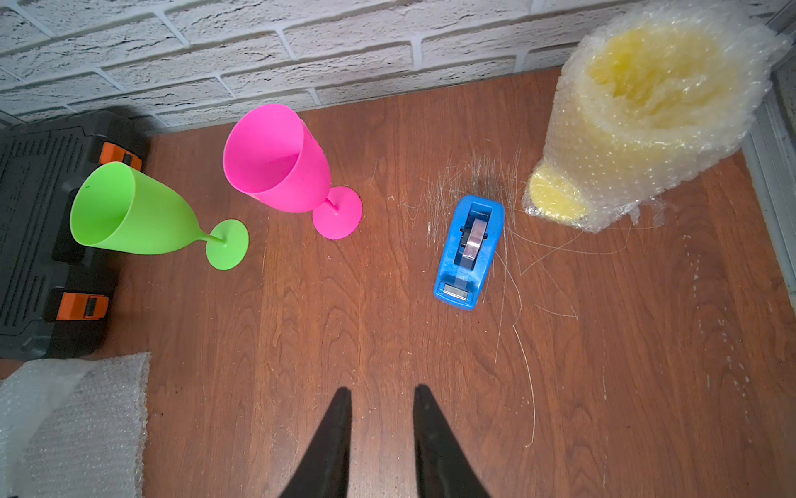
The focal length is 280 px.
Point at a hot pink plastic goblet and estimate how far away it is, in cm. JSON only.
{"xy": [275, 159], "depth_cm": 29.9}
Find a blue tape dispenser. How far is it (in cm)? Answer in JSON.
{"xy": [479, 216], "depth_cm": 31.6}
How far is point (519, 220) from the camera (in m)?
0.344
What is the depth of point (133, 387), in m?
0.401
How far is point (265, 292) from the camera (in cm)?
39.5
